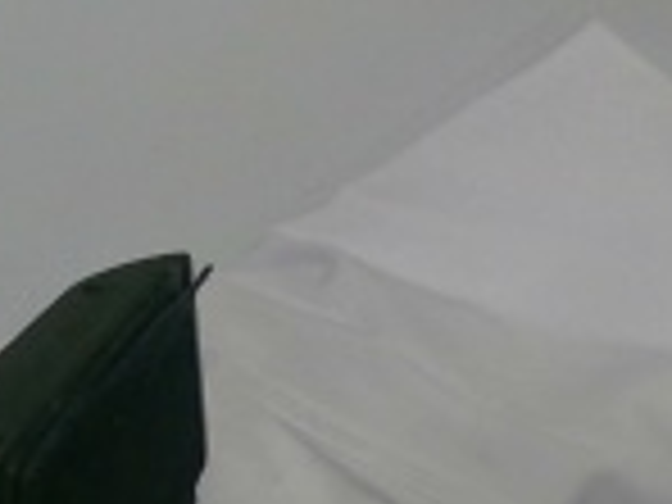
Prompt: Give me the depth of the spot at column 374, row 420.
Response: 9.1 inches

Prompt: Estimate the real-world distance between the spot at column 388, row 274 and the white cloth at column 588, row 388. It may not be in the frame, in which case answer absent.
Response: 2.4 inches

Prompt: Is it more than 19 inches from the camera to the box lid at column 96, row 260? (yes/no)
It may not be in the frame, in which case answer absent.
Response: absent

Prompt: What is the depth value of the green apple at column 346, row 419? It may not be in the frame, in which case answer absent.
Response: absent

